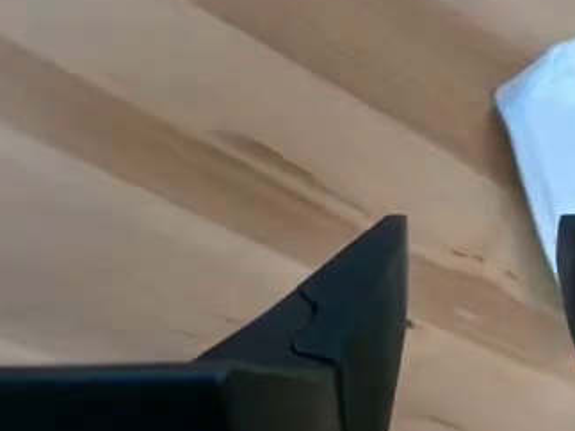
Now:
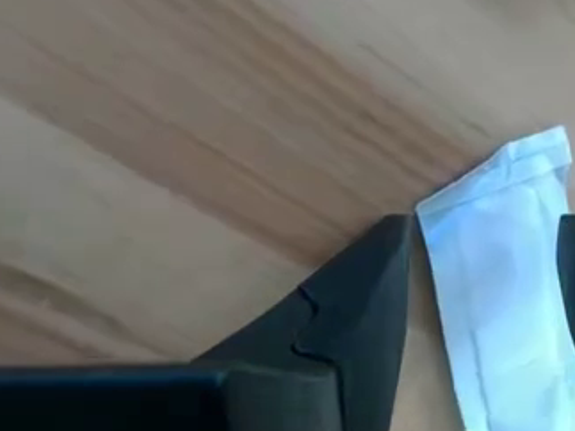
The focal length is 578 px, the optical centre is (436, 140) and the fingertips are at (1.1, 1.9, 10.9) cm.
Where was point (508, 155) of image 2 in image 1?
[554, 56]
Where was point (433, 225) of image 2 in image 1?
[508, 105]
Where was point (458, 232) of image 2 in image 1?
[525, 112]
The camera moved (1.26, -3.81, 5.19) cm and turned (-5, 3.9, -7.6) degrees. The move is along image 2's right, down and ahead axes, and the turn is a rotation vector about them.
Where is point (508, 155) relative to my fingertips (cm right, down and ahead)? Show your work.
Same point in image 1: (554, 56)
Lens distortion: small
With the camera's turn undone = (554, 56) rotated by (5, -3.9, 7.6) degrees = (529, 19)
Shift in y = 19 - 155 = -136 px
Pixels from centre = 19 - 140 = -121 px
Depth = (focal length * move down - pixels from centre * move ahead) / shift = (578 * (-3.81) - (-121) * 5.19) / (-136) = (-2202.18 - (-627.99)) / (-136) = -1574.19 / (-136) = 11.6 cm
Right of the camera = (x - centre x) * depth / focal length = (508 - 436) * 11.6 / 578 = 1.4 cm
Down from the camera = (y - centre y) * depth / focal length = (155 - 140) * 11.6 / 578 = 0.3 cm
Offset = (right, down, depth) - fingertips = (1.4, 0.3, 11.6) - (1.1, 1.9, 10.9) = (0.3, -1.6, 0.7) cm
Between the fingers? maybe
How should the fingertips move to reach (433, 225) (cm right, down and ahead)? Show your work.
Same point in image 1: (508, 105)
Lens distortion: small
With the camera's turn undone = (508, 105) rotated by (5, -3.9, 7.6) degrees = (476, 62)
Shift in y = 62 - 225 = -163 px
Pixels from centre = 62 - 140 = -78 px
Depth = (focal length * move down - pixels from centre * move ahead) / shift = (578 * (-3.81) - (-78) * 5.19) / (-163) = (-2202.18 - (-404.82)) / (-163) = -1797.36 / (-163) = 11.0 cm
Right of the camera = (x - centre x) * depth / focal length = (433 - 436) * 11.0 / 578 = -0.1 cm
Down from the camera = (y - centre y) * depth / focal length = (225 - 140) * 11.0 / 578 = 1.6 cm
Offset = (right, down, depth) - fingertips = (-0.1, 1.6, 11.0) - (1.1, 1.9, 10.9) = (-1.2, -0.3, 0.1) cm
Between the fingers? yes
